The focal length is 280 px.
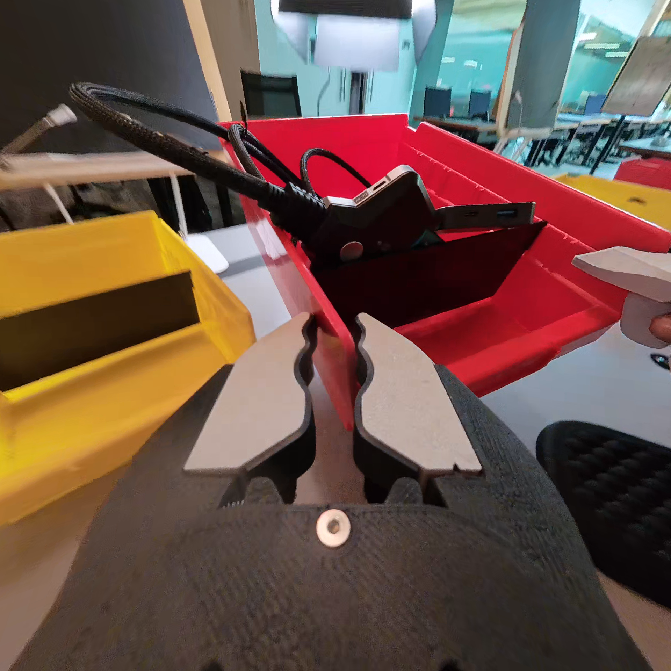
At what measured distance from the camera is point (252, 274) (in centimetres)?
47.5

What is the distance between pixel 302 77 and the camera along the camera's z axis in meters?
4.121

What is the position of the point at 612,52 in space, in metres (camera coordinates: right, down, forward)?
(4.408, -4.503, 4.486)

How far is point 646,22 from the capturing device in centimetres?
428.5

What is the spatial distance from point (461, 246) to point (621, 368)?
1.065 ft

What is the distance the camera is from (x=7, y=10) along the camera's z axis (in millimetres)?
282

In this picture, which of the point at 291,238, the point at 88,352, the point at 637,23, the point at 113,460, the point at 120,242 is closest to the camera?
the point at 291,238

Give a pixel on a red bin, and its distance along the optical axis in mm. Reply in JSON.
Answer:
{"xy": [526, 319], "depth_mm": 241}

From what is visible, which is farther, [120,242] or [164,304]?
[120,242]

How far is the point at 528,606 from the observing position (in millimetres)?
42

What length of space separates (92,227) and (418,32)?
0.532m

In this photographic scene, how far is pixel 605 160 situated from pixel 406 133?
7076 millimetres

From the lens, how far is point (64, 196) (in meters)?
2.742

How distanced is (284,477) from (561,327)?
18.7cm

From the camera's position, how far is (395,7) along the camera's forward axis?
1.182ft

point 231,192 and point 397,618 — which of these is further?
point 231,192

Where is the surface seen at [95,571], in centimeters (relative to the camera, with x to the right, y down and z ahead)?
(-4.1, 4.0, 4.7)

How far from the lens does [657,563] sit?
18.6cm
